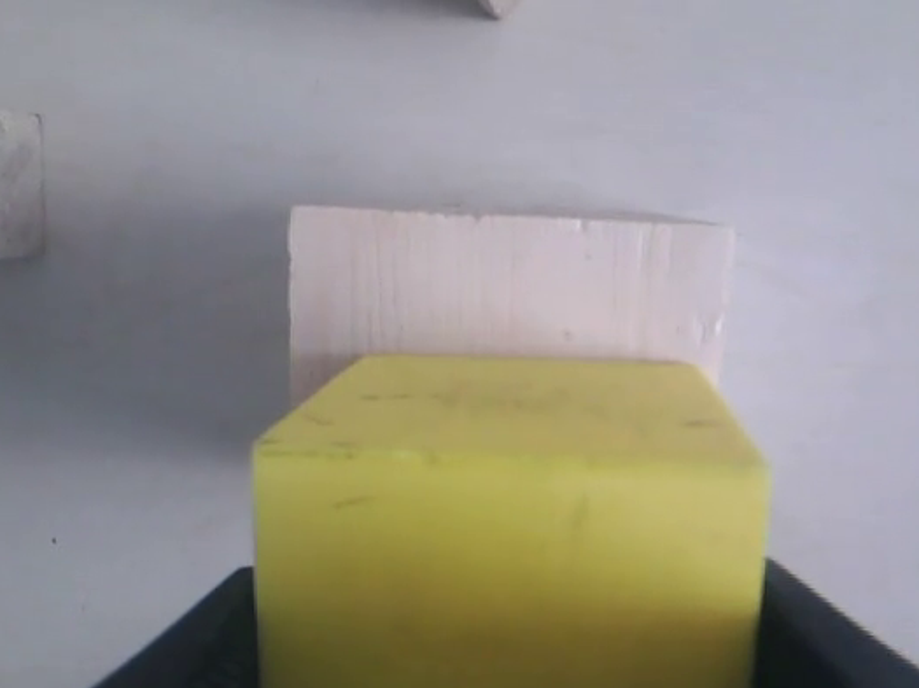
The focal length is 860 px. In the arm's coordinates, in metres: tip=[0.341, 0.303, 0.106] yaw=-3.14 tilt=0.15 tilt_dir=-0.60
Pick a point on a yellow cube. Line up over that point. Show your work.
Yellow cube: pixel (513, 547)
Spot straight below the gripper: (504, 629)
Offset right in the picture ≈ 0.002 m
Offset up in the picture ≈ 0.023 m
Picture right, in the arm's axes = (cos(yaw), sin(yaw)) = (cos(-3.14), sin(-3.14)) = (-1.000, -0.002)
Picture up, in the arm's axes = (-sin(yaw), cos(yaw)) = (0.002, -1.000)
Move = offset right × picture right + offset up × picture up = 0.002 × (-1.000, -0.002) + 0.023 × (0.002, -1.000) = (-0.002, -0.023) m
Target = tip + move = (0.341, 0.303) + (-0.002, -0.023) = (0.339, 0.280) m
Distance to move = √((-0.002)² + (-0.023)²) = 0.023 m
Already lined up (within 0.02 m)? 0.023 ≥ 0.02, so no
